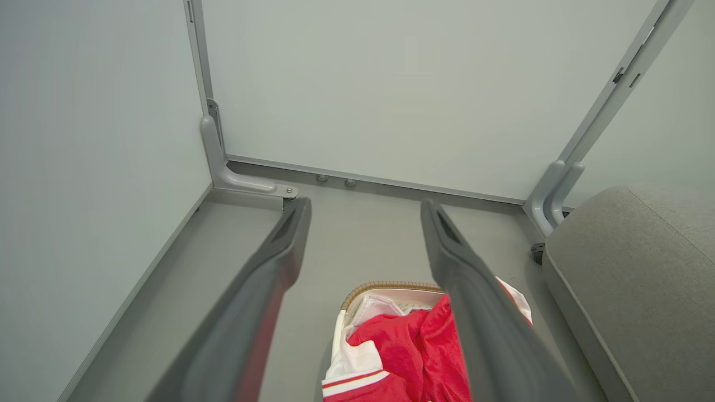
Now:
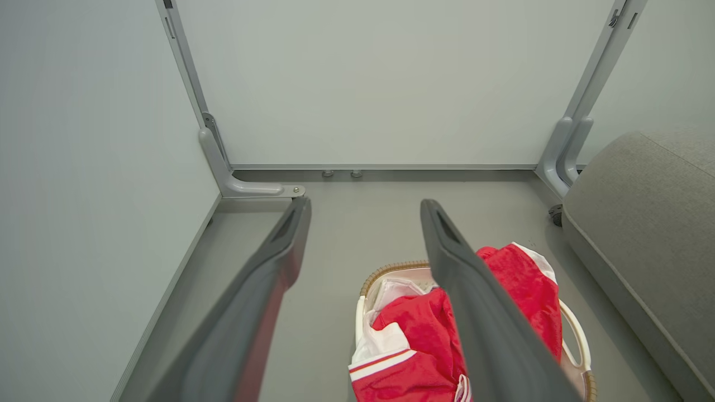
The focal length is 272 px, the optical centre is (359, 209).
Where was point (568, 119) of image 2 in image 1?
[561, 163]
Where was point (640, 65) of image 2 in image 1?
[636, 122]
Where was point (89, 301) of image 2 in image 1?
[62, 279]
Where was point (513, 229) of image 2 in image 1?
[494, 261]
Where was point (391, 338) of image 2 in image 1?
[365, 356]
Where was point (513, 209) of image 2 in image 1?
[497, 240]
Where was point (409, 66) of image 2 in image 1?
[419, 89]
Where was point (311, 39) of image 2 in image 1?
[328, 46]
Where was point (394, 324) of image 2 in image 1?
[370, 342]
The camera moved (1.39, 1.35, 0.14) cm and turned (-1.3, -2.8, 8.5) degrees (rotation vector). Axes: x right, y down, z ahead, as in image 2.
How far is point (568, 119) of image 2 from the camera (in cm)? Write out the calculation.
In image 1: (561, 163)
Lens distortion: small
Without the rotation = (561, 163) rotated by (1.3, 2.8, -8.5) degrees = (574, 123)
Disparity in x = 574 − 568 = 6 px, too small to triangulate
Depth by eye ≈ 78.5 cm
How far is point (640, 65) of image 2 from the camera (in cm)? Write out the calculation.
In image 1: (636, 122)
Lens distortion: too large to triangulate
Depth by eye ≈ 70.2 cm
